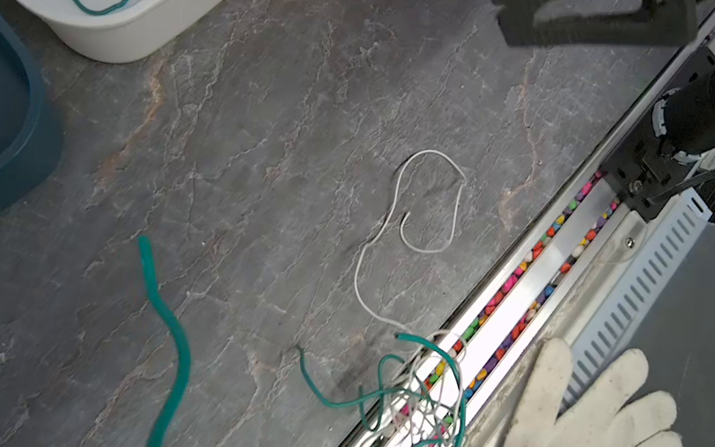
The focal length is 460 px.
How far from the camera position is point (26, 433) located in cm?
29.6

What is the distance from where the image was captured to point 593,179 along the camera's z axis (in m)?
0.43

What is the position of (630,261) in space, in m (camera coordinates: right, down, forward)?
(0.253, 0.033, 0.405)

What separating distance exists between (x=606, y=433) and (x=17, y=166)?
44.8 centimetres

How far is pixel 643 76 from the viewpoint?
45.1cm

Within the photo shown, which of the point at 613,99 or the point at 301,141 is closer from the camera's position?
the point at 301,141

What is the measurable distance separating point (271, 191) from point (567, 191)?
262 millimetres

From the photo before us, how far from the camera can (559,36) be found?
0.20m

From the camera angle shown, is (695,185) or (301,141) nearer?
(301,141)

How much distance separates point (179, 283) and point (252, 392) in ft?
0.29

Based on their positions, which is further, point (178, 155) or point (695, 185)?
point (695, 185)

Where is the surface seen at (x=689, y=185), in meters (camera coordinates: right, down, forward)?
(0.321, -0.034, 0.422)

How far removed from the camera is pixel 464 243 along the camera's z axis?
0.38m

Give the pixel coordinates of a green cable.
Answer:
(164,419)

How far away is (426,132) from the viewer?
39.1 centimetres

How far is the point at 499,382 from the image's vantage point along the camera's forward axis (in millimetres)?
360

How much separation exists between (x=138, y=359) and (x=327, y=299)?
0.428ft

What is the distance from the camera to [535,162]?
1.329 ft
